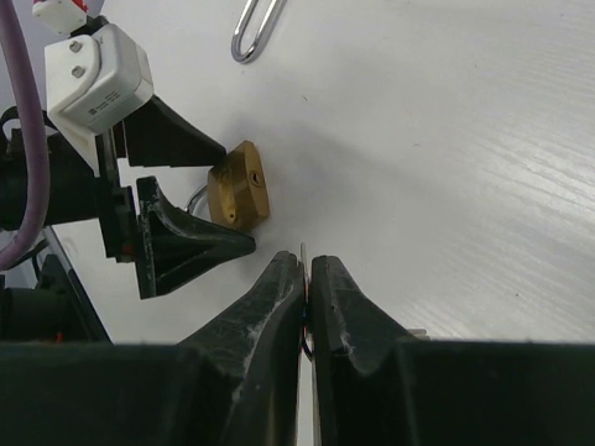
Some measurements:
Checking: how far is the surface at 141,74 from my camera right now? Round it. Approximately 9 in
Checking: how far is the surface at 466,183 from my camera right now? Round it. Approximately 10 in
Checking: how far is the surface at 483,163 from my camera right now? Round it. Approximately 10 in
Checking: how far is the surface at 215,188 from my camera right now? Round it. Approximately 15 in
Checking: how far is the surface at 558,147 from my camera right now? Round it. Approximately 9 in
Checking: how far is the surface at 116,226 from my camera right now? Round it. Approximately 12 in
